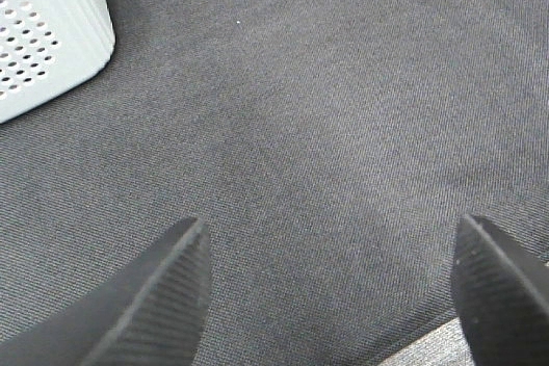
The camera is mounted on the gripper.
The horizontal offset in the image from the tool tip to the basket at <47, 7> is 7.2 in left.
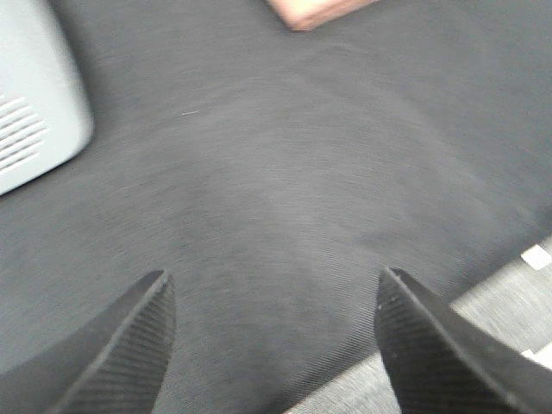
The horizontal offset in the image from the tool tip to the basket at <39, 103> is 7.3 in left.
